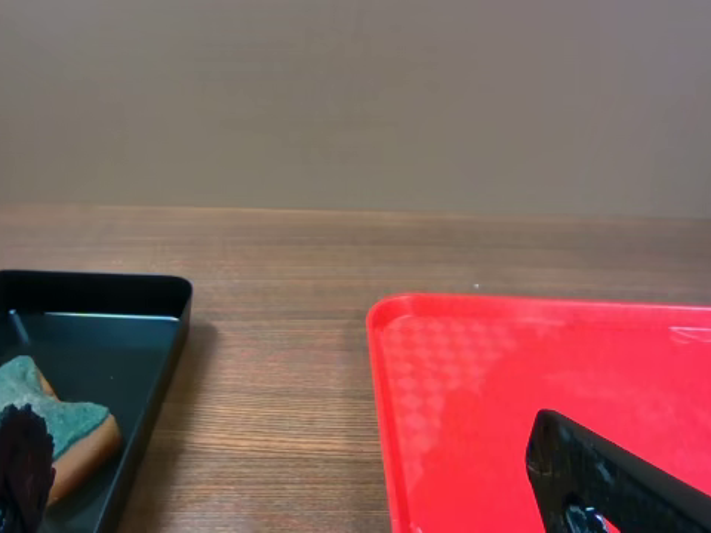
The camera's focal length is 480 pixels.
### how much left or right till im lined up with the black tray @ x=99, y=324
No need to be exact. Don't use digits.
sixteen centimetres left

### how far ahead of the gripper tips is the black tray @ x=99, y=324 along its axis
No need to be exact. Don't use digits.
twenty-six centimetres

